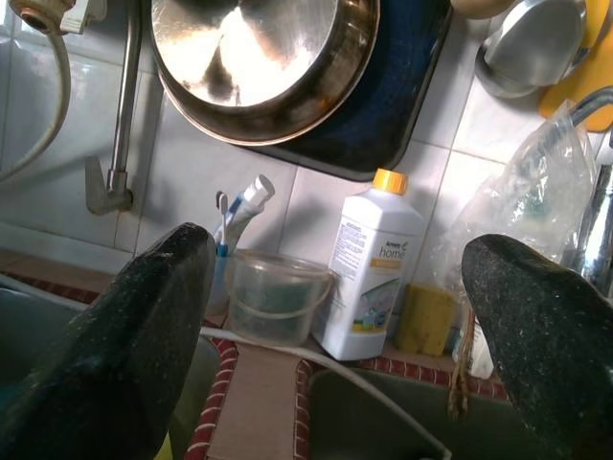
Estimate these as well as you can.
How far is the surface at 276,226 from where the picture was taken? about 528 mm
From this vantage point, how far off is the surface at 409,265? about 538 mm
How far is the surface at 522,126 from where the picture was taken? about 509 mm
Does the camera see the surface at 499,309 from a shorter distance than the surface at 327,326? yes
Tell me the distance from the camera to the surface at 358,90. about 443 mm
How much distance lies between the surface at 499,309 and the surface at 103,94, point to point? about 540 mm
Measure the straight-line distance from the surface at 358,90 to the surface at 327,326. about 279 mm
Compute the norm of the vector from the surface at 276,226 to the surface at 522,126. about 353 mm
